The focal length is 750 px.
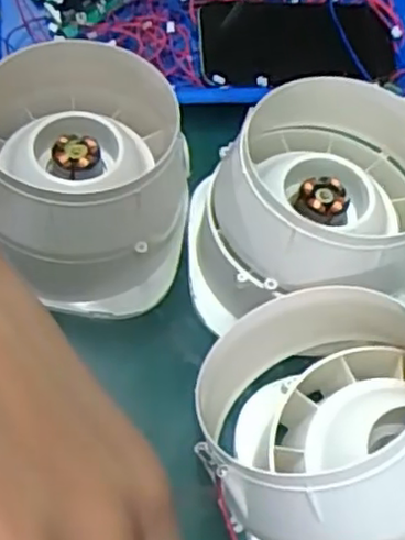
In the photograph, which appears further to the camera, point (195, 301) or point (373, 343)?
point (195, 301)

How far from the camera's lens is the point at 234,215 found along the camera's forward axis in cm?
41.5

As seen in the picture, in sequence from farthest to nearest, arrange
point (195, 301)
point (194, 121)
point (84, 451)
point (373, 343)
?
point (194, 121) → point (195, 301) → point (373, 343) → point (84, 451)

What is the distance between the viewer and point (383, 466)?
31.4cm

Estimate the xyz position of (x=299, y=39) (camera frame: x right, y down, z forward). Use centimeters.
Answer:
(7.7, -18.4, 60.0)

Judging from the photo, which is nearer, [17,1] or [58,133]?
[58,133]

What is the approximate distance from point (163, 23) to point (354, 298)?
264 mm

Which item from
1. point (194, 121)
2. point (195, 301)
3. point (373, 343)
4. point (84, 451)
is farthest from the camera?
point (194, 121)

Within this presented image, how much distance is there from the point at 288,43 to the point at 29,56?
253 millimetres

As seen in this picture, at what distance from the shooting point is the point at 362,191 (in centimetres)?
43.6

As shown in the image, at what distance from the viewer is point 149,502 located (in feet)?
0.47

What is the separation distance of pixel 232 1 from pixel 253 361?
0.970 ft

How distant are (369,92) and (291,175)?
64mm

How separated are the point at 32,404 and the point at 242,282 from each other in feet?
0.94

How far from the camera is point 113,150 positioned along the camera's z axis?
1.416 ft

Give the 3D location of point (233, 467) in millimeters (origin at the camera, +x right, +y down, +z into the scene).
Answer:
(13, 86, 334)

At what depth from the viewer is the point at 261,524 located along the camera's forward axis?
346 millimetres

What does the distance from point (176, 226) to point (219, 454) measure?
171 mm

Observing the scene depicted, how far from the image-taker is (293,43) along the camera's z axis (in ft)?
1.98

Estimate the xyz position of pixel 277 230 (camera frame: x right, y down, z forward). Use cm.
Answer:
(3.8, -2.1, 39.1)

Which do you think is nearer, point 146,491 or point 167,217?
point 146,491

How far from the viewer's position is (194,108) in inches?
20.28

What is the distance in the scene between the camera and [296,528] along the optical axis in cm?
33.2
